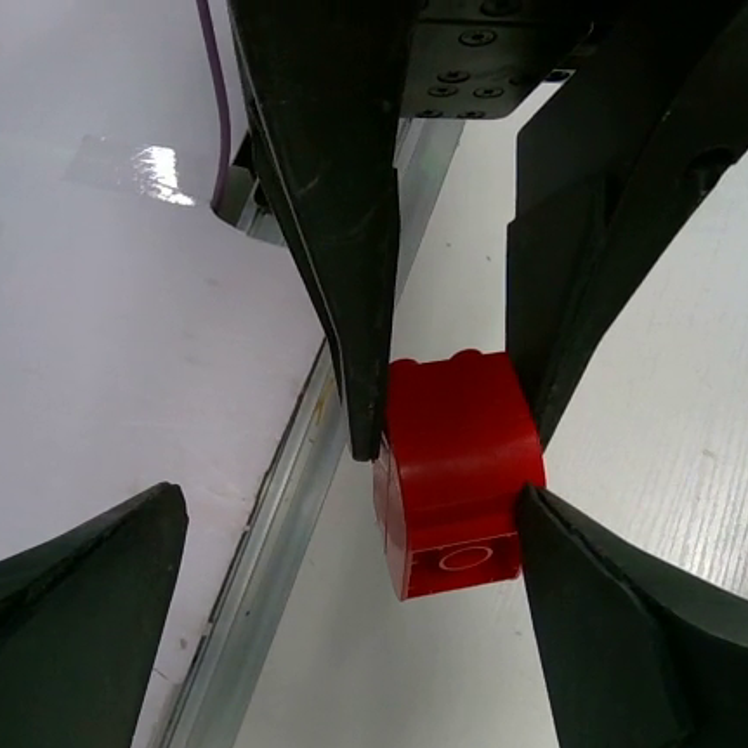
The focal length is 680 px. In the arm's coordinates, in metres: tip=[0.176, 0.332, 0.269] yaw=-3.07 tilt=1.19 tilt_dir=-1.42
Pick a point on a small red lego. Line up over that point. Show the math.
Small red lego: at (462, 452)
Going straight down, the gripper lands at: (375, 518)
Error right in the picture: about 0.025 m
Error up in the picture: about 0.010 m
Picture right, in the arm's axes = (cos(yaw), sin(yaw)) = (cos(-3.07), sin(-3.07)) = (-0.997, -0.072)
Picture up, in the arm's axes = (-sin(yaw), cos(yaw)) = (0.072, -0.997)
Move = error right * picture right + error up * picture up = 0.025 * (-0.997, -0.072) + 0.010 * (0.072, -0.997) = (-0.024, -0.012) m
Target = tip + move = (0.176, 0.332) + (-0.024, -0.012) = (0.152, 0.320) m
Distance to move = sqrt((-0.024)^2 + (-0.012)^2) = 0.027 m
Lined up to begin with (within 0.02 m)? 0.027 >= 0.02, so no
